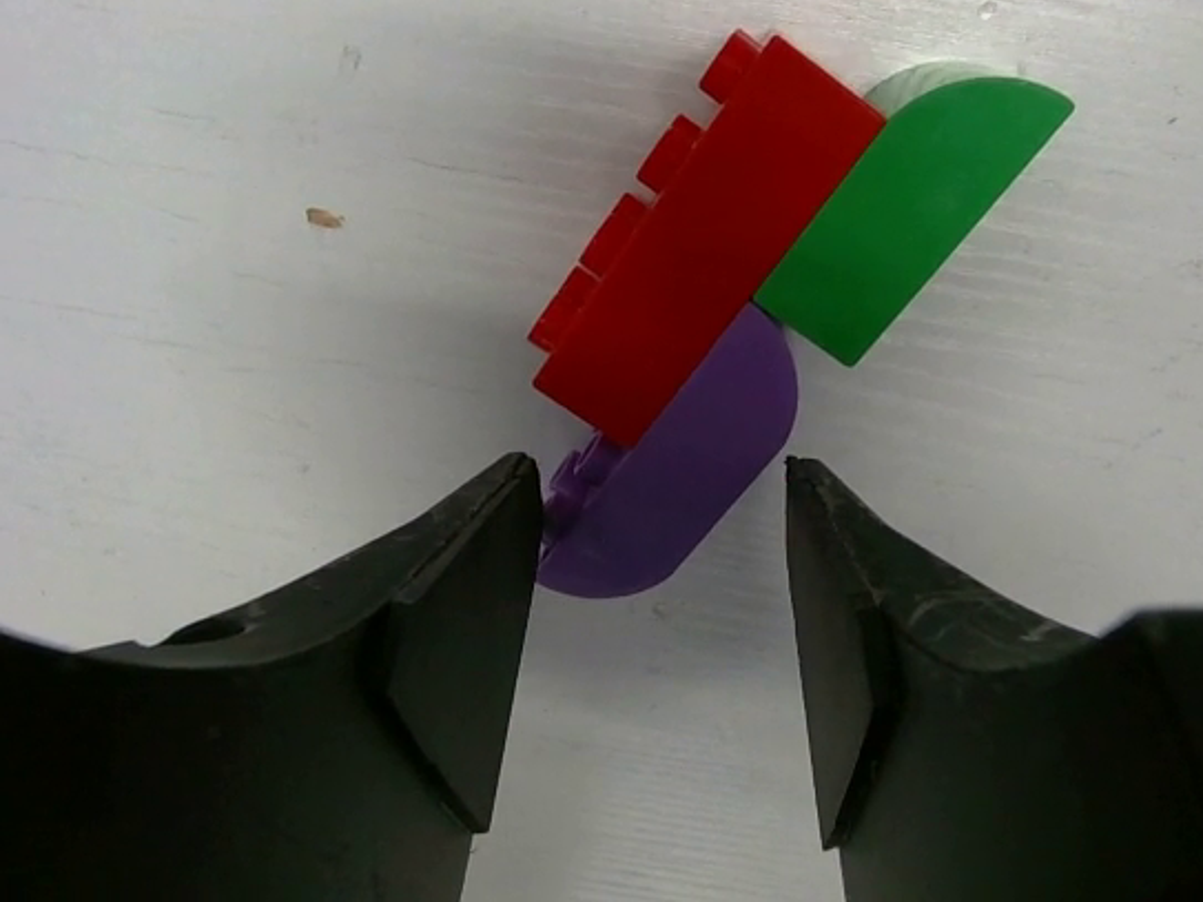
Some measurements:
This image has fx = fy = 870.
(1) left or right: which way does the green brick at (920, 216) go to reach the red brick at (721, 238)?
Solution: left
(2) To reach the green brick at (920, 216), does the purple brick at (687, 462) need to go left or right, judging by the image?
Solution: right
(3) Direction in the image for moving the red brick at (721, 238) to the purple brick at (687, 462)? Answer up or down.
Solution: down
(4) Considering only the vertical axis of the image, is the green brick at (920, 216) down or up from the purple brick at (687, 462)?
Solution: up
